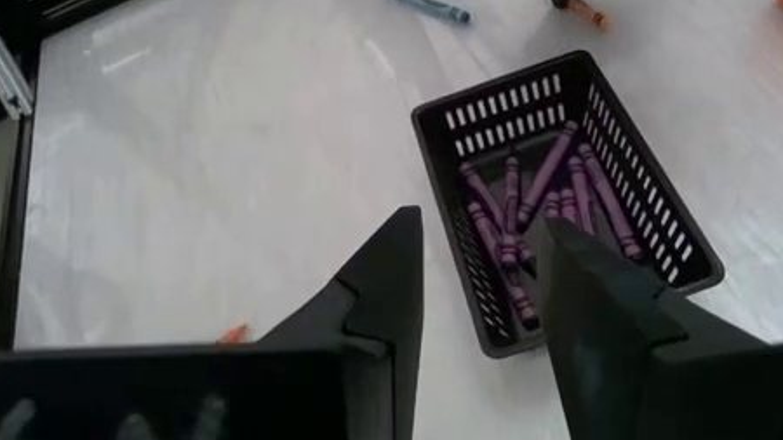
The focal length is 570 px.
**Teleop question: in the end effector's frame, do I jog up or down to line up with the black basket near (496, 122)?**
down

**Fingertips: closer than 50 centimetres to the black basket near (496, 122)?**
yes

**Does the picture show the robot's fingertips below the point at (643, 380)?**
no

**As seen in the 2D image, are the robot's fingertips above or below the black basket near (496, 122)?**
below

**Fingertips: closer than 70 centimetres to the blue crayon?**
yes

